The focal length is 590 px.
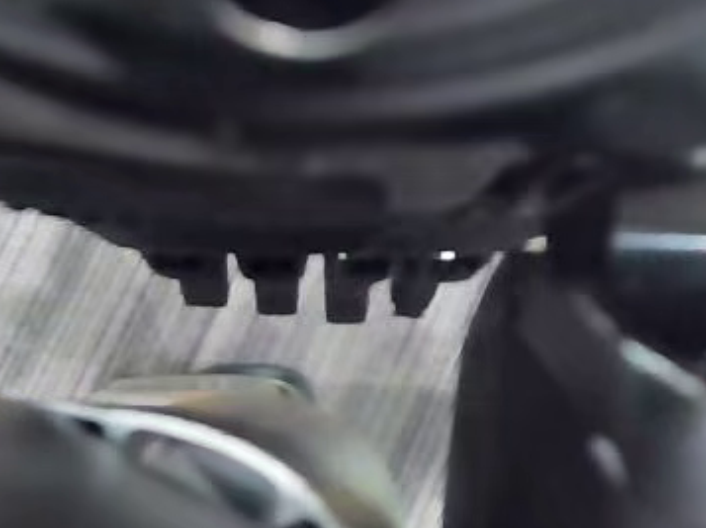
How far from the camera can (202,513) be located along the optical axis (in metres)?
0.087

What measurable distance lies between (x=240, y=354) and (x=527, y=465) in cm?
58.5

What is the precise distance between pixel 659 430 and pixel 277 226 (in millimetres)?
41

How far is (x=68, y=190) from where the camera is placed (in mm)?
60

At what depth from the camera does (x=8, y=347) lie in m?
0.573

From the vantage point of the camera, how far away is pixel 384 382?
2.103ft

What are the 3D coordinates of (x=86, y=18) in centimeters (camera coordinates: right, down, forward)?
(-1.9, -1.8, 4.3)

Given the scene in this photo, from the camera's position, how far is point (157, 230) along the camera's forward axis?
6.8 cm

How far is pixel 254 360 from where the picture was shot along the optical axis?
2.016 ft

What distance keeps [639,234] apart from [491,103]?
15mm

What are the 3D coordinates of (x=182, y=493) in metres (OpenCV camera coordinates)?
(-0.028, 0.037, 0.091)

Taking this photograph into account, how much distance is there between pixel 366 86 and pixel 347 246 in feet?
0.083

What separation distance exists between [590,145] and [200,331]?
587 mm

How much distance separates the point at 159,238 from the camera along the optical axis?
7.1 cm

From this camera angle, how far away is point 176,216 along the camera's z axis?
2.50 inches

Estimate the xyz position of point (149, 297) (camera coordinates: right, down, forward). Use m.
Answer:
(-0.213, 0.035, 0.598)

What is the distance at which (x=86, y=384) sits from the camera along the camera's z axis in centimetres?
58.5

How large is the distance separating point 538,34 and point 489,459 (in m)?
0.035
